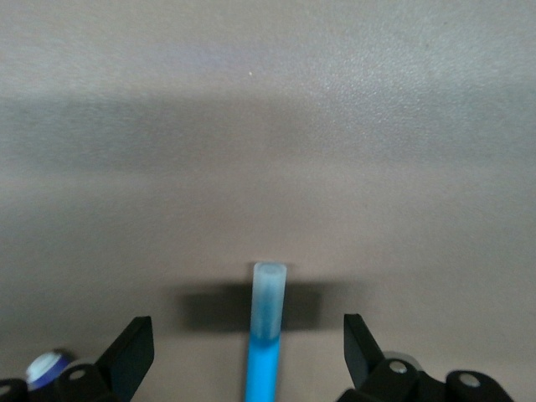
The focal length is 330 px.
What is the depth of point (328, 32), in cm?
13.1
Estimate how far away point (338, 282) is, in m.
0.16
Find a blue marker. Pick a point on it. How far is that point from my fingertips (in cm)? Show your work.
Where the fingertips would meet: at (248, 320), depth ~ 16.4 cm
Blue marker: at (269, 274), depth ~ 15.4 cm
Forward = object depth - fingertip depth = 15.4 - 16.4 = -1.0 cm
Right of the fingertips ~ 1.1 cm
Down from the fingertips ~ -2.6 cm
Distance = sqrt(forward**2 + right**2 + down**2) = sqrt((-1.0)**2 + 1.1**2 + (-2.6)**2) = 3.0 cm
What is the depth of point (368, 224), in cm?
15.4
